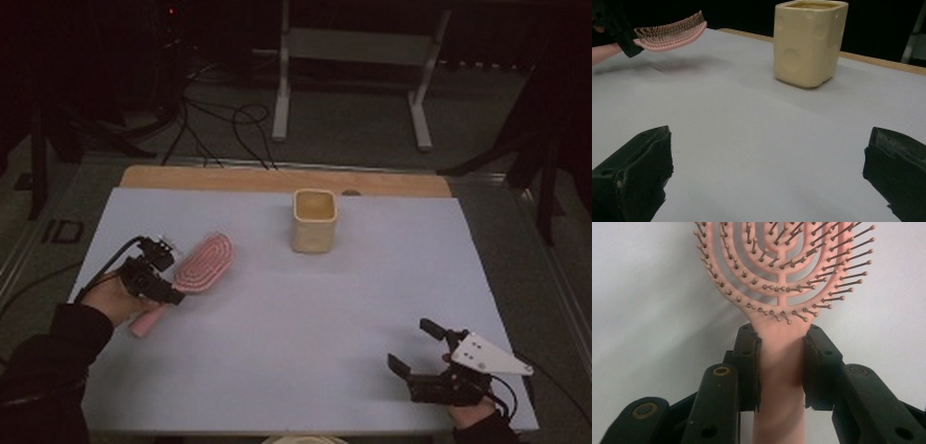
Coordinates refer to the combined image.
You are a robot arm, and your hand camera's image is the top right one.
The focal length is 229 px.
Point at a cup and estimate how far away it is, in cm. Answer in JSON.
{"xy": [808, 43], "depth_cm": 29.8}
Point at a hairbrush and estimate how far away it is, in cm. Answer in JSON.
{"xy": [664, 32], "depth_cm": 39.0}
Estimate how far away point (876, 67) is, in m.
0.402
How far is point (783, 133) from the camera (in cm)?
25.7
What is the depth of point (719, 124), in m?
0.276
